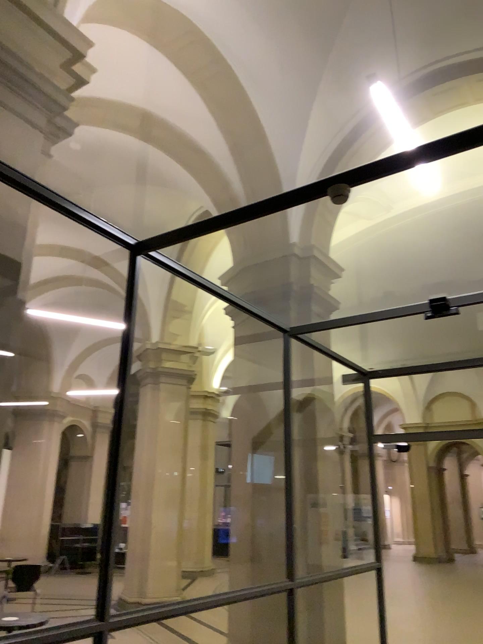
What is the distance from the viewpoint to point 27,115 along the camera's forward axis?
2.32 meters

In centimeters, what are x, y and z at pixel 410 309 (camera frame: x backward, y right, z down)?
(-432, 137, -5)

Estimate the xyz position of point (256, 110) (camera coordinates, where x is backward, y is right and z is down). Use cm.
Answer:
(-225, 7, -86)

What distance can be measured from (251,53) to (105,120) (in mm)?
738

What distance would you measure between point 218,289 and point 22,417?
5.43 feet

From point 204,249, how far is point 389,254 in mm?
1236

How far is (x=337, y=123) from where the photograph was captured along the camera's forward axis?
2.32 metres

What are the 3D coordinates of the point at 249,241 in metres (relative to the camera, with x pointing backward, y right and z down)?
(-3.38, 0.05, -0.46)

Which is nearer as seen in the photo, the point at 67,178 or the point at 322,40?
the point at 322,40

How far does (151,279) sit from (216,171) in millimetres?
1064

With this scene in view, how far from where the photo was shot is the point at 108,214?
124 inches

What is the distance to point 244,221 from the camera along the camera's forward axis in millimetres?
2990

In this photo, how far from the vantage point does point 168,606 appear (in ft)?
10.1

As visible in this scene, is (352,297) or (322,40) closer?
(322,40)

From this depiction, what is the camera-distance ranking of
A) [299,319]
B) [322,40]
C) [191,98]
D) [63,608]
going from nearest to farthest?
[322,40] < [191,98] < [63,608] < [299,319]

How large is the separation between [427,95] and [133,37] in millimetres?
1173

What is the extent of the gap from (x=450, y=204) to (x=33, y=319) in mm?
2478

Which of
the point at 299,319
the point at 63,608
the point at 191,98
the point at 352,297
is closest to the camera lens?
the point at 191,98

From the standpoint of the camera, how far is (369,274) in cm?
381

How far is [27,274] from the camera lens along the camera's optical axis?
124 inches

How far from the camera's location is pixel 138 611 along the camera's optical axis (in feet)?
9.44

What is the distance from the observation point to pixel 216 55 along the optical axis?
2.00m
